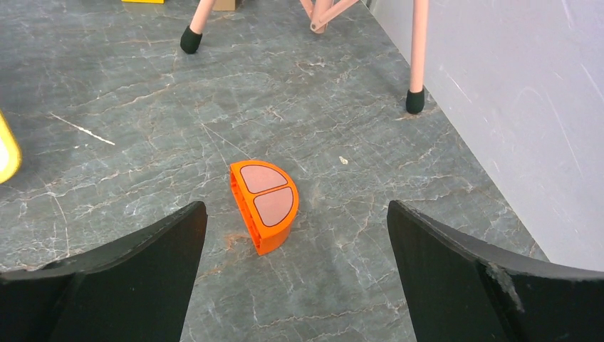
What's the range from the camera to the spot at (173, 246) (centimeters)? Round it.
Maybe 11 cm.
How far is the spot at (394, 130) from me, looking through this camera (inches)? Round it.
About 13 in.
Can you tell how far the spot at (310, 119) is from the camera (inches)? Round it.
About 12 in from the camera.
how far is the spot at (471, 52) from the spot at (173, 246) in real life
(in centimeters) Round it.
About 37 cm.
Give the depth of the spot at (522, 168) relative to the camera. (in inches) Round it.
About 12 in from the camera.
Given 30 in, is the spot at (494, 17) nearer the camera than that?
yes
